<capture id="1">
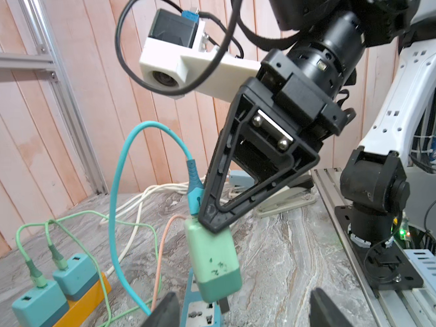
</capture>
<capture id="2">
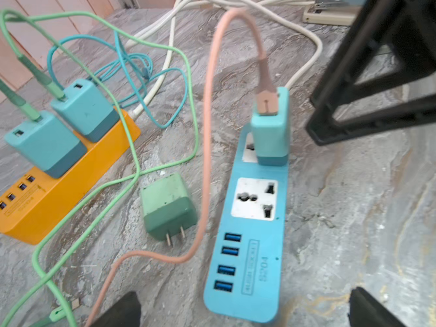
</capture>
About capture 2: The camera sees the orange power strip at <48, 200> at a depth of 21cm.
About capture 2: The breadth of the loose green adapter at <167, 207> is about 4cm.
